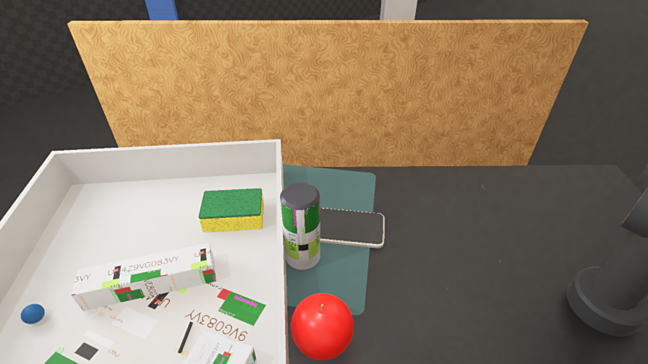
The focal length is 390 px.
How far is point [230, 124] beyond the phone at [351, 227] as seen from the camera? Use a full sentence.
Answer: The range offset of point [230, 124] beyond the phone at [351, 227] is 39.5 cm.
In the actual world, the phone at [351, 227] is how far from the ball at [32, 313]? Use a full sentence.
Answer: The real-world distance between the phone at [351, 227] and the ball at [32, 313] is approximately 45.2 cm.
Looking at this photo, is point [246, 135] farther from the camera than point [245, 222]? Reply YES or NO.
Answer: YES.
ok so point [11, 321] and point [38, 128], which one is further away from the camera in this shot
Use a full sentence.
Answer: Comparing point [38, 128] and point [11, 321], the more distant object is point [38, 128].
